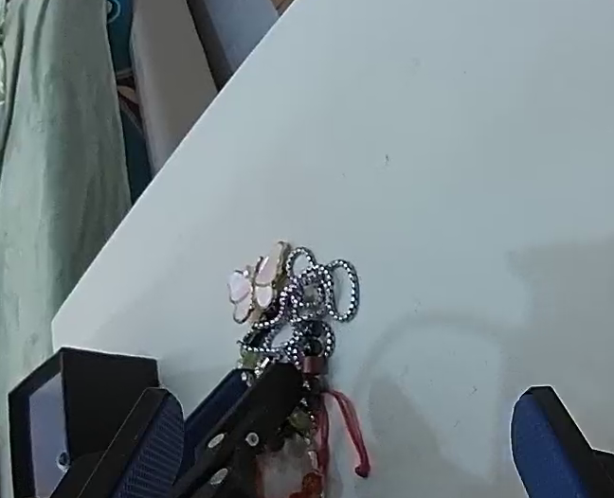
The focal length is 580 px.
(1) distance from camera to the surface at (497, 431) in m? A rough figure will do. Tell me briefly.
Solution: Roughly 0.17 m.
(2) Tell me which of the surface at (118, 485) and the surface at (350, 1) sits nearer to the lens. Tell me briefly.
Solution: The surface at (118, 485), I think.
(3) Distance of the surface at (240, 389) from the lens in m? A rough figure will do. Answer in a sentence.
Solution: It's roughly 0.24 m from the lens.
